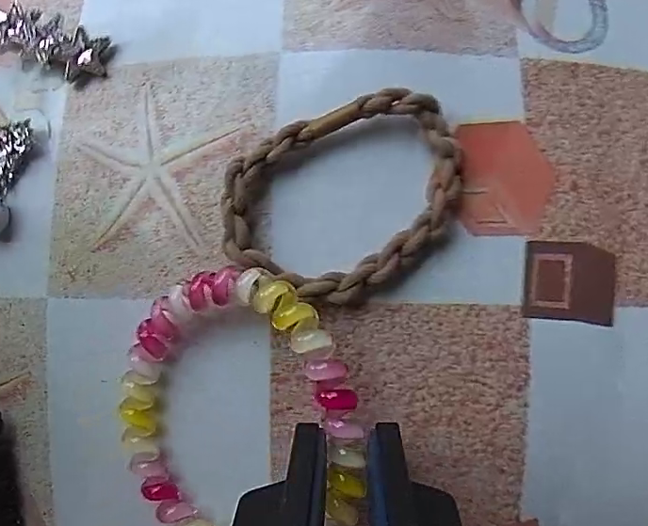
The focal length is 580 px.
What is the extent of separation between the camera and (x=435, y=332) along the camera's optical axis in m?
0.139

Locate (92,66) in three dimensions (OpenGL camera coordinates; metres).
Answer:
(-0.067, 0.057, -0.151)

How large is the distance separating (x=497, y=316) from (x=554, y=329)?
15 millimetres

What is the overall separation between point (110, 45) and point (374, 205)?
0.092 meters

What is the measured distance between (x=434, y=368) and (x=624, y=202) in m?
0.067

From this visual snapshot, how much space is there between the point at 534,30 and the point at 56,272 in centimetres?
14.8

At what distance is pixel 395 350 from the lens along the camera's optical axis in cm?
13.9

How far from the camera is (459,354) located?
138mm

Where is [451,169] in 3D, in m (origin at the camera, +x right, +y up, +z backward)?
(0.031, 0.023, -0.138)

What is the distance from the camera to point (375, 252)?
142 mm

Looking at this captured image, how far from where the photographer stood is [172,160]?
149mm

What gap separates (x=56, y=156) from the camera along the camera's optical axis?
0.153 metres

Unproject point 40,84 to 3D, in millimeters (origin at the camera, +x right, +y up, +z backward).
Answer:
(-87, 56, -156)

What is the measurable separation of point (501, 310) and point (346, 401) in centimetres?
4.4

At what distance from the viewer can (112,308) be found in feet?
0.481

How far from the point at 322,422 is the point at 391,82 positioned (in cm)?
8.8

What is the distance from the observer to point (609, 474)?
13.1 centimetres

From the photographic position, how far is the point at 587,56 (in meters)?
0.143
